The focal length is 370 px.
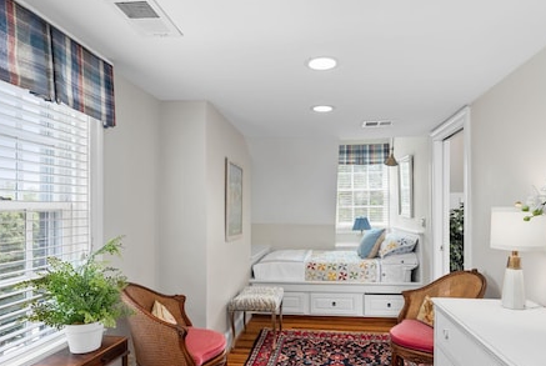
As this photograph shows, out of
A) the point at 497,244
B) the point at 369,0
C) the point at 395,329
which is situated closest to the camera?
the point at 369,0

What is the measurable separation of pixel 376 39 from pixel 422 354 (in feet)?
6.48

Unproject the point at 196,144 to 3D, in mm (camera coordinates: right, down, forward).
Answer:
(-618, -304, 3099)

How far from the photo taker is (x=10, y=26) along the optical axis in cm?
165

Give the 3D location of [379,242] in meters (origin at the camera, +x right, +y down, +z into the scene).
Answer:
(1.40, 0.80, 4.84)

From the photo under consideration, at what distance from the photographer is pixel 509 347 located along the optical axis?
1.33 metres

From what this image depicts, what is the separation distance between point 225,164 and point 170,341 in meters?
1.88

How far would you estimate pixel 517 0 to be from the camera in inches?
63.4

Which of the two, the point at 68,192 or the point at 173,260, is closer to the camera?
the point at 68,192

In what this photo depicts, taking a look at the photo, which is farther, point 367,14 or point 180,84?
point 180,84

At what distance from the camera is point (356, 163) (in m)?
6.54

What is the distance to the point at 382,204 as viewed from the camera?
664 cm

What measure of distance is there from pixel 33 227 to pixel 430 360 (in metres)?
2.47

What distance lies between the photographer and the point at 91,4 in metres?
1.71

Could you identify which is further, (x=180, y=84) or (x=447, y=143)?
(x=447, y=143)

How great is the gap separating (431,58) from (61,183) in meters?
2.20

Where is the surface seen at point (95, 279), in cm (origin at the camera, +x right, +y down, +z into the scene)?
(-81, 44, 170)

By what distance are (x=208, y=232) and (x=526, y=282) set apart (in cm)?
227

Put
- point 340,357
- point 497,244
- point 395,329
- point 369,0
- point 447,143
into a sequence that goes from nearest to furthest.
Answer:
point 369,0
point 497,244
point 395,329
point 340,357
point 447,143

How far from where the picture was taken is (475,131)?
3.04m

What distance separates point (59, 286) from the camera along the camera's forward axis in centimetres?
164

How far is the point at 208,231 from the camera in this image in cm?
308

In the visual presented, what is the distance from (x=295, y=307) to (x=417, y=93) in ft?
9.69
